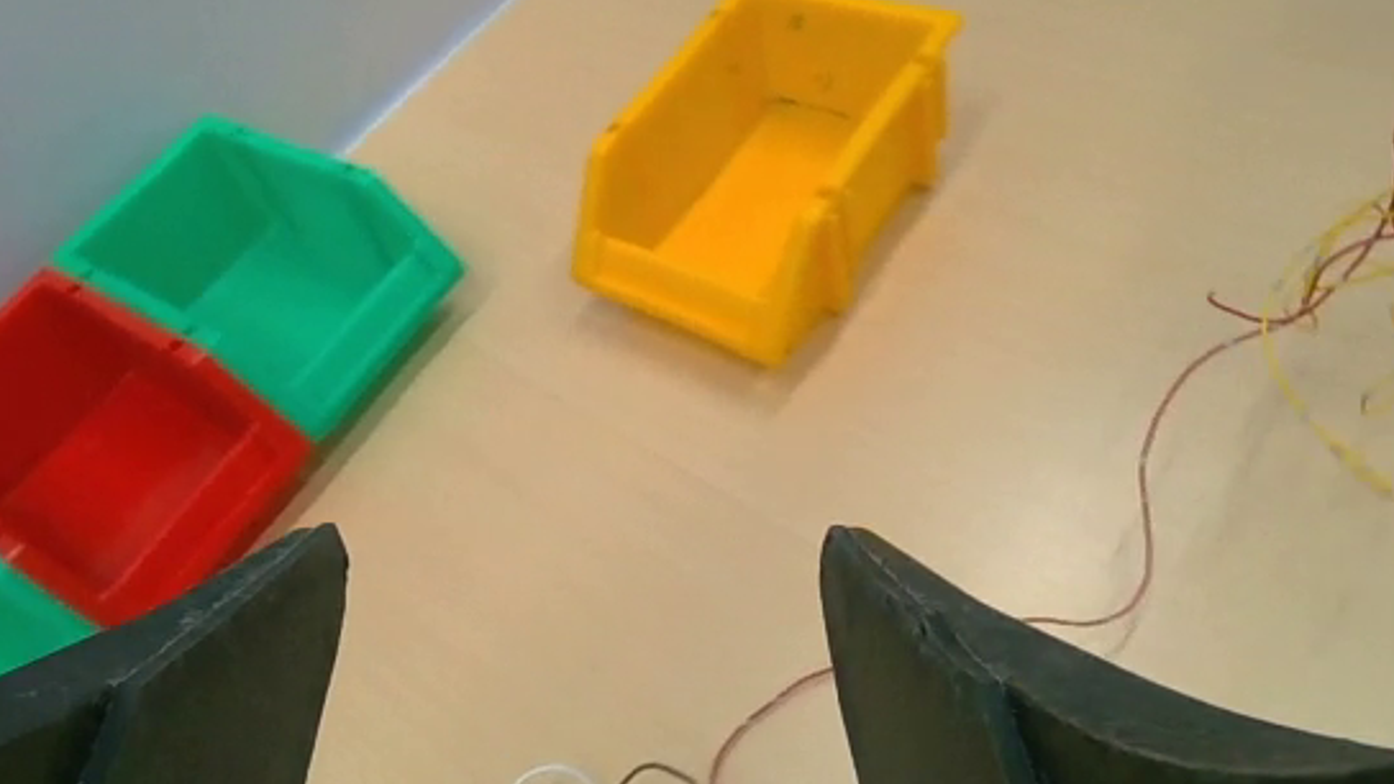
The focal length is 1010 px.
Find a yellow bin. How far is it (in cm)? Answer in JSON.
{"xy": [741, 190], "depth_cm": 52.8}
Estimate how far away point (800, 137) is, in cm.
53.7
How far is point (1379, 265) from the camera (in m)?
0.420
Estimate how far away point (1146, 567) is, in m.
0.377
